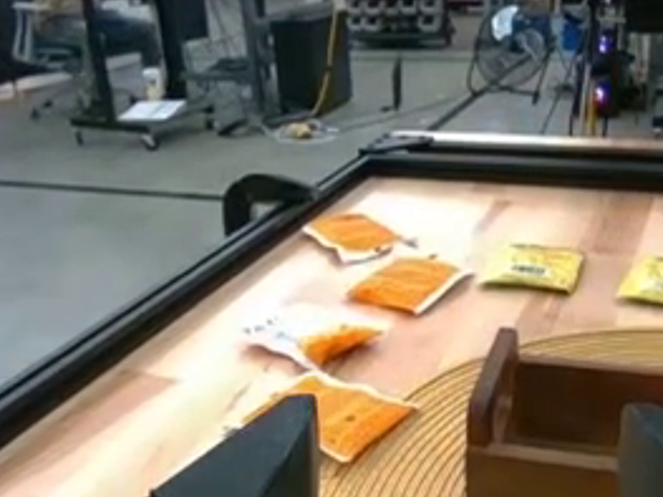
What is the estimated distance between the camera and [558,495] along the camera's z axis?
0.928 ft

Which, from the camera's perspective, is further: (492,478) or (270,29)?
(270,29)

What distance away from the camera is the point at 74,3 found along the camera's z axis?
14.103ft

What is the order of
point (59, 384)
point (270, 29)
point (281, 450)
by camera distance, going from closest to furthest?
point (281, 450) < point (59, 384) < point (270, 29)

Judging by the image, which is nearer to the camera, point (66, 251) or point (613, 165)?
point (613, 165)

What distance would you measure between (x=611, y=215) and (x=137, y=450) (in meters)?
0.417

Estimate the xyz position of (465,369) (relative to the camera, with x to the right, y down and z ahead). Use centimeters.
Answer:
(7.2, 6.5, 43.2)

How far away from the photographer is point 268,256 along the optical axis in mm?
620

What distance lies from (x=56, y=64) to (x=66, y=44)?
0.594 feet

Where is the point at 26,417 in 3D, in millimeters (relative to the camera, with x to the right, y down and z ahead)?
(-156, 87, 430)

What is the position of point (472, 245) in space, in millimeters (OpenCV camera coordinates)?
(107, -2, 606)

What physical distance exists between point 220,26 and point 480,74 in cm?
146.5

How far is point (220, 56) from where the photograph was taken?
15.219 ft

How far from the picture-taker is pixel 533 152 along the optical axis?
2.501ft

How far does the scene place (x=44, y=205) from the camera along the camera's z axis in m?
3.440

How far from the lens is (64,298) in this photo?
2.574 metres

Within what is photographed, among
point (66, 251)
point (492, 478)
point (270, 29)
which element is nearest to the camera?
point (492, 478)

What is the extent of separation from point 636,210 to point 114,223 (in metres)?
2.734

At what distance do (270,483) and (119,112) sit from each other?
4.475 meters

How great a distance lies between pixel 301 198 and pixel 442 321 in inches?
9.60

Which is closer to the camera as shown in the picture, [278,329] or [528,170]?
[278,329]

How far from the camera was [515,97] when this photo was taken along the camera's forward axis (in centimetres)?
409.3

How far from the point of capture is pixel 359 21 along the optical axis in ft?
15.872
